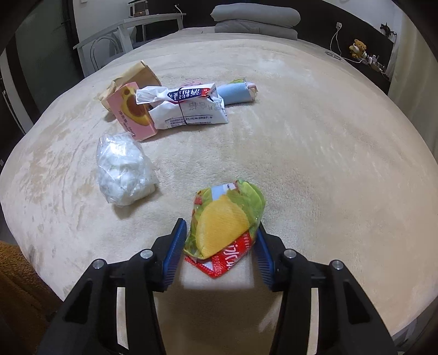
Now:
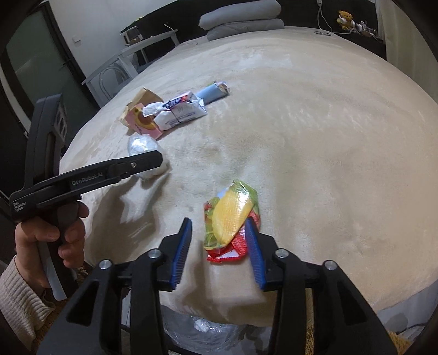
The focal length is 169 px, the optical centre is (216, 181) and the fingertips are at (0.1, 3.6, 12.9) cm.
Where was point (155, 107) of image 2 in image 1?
[156, 94]
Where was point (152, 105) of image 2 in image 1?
[150, 89]
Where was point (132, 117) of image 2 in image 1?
[118, 99]
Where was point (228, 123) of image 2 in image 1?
[262, 148]
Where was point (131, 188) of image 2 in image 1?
[101, 209]
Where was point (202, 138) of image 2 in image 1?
[221, 160]
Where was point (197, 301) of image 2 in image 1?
out of view
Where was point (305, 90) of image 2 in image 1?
[334, 120]
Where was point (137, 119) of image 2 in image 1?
[125, 105]
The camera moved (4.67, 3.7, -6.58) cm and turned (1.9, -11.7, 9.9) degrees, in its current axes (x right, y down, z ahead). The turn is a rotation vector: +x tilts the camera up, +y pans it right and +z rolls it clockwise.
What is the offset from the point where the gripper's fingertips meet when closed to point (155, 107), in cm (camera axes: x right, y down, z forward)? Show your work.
Same point in image 1: (156, 94)
Lens distortion: noticeable, but triangulation still works here
Corrected for the turn = (156, 94) rotated by (-1.9, 11.7, -9.9) degrees = (181, 113)
Parallax in x = 181 - 155 = 26 px
Pixels from centre = 181 - 216 = -35 px
Depth = (focal length * move right - pixels from centre * move ahead) / parallax = (169 * 4.67 - (-35) * (-6.58)) / 26 = (789.23 - 230.3) / 26 = 558.93 / 26 = 21.5 cm
Right of the camera ~ -8.8 cm
Down from the camera ~ -10.7 cm
Offset = (right, down, depth) - fingertips = (-8.8, -10.7, 21.5) - (0.1, 3.6, 12.9) = (-8.9, -14.3, 8.6) cm
Is that point where the fingertips would close? no
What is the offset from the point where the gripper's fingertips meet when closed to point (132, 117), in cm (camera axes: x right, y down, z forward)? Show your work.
Same point in image 1: (118, 99)
Lens distortion: too large to triangulate
Depth by eye ~ 21.6 cm
Right of the camera ~ -12.6 cm
Down from the camera ~ -9.7 cm
Offset = (right, down, depth) - fingertips = (-12.6, -9.7, 21.6) - (0.1, 3.6, 12.9) = (-12.7, -13.3, 8.7) cm
Is that point where the fingertips would close? no
